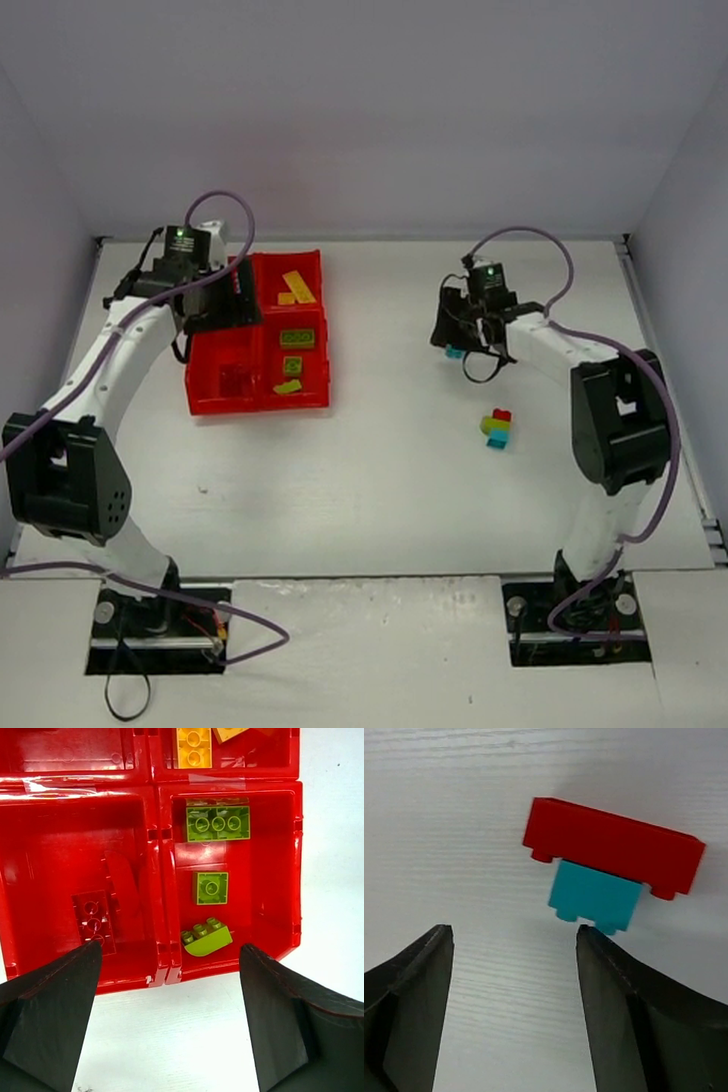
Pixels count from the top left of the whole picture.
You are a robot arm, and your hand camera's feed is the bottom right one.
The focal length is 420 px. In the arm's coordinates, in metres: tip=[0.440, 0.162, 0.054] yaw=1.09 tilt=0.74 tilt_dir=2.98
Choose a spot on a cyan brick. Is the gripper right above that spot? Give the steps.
Cyan brick: pixel (595, 893)
Where the gripper would land: (544, 905)
Error right in the image ≈ 0.027 m
Error up in the image ≈ 0.012 m
Image right, in the arm's axes = (cos(yaw), sin(yaw)) = (cos(1.09), sin(1.09)) = (0.462, 0.887)
Image up, in the arm's axes = (-sin(yaw), cos(yaw)) = (-0.887, 0.462)
Move = error right × image right + error up × image up = 0.027 × (0.462, 0.887) + 0.012 × (-0.887, 0.462) = (0.002, 0.029) m
New position = tip + move = (0.440, 0.162) + (0.002, 0.029) = (0.442, 0.191) m
Length of the move = √(0.002² + 0.029²) = 0.029 m
Lined up (within 0.02 m)? 0.029 ≥ 0.02, so no
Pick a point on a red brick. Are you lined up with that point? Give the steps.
Red brick: pixel (613, 843)
Where the gripper would land: (544, 905)
Error right in the image ≈ 0.033 m
Error up in the image ≈ 0.031 m
Image right, in the arm's axes = (cos(yaw), sin(yaw)) = (cos(1.09), sin(1.09)) = (0.462, 0.887)
Image up, in the arm's axes = (-sin(yaw), cos(yaw)) = (-0.887, 0.462)
Move = error right × image right + error up × image up = 0.033 × (0.462, 0.887) + 0.031 × (-0.887, 0.462) = (-0.012, 0.044) m
New position = tip + move = (0.440, 0.162) + (-0.012, 0.044) = (0.428, 0.206) m
Length of the move = √((-0.012)² + 0.044²) = 0.046 m
Lined up (within 0.02 m)? 0.046 ≥ 0.02, so no
